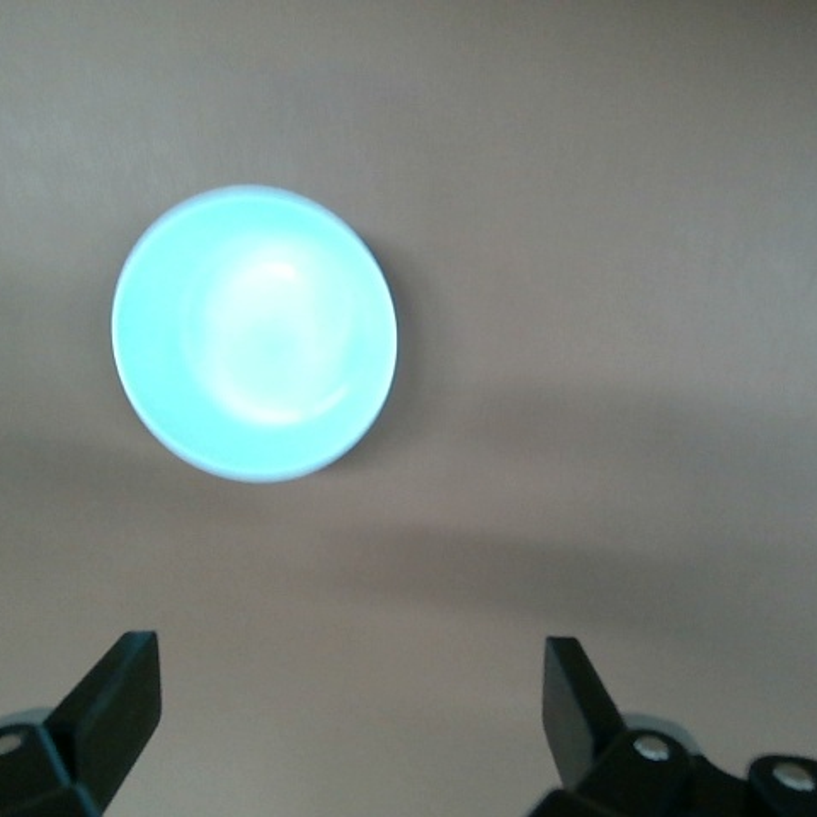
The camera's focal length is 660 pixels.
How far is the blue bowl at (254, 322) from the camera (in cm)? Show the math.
Real size ≈ 12.1 cm
Edges: (254, 186), (254, 480)
Apparent size = 480 - 186 = 294 px
Depth = focal length · real size / apparent size = 660 · 12.1 / 294 = 27.2 cm
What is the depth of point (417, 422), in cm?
31.8
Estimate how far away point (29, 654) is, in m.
0.344
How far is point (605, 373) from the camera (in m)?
0.312
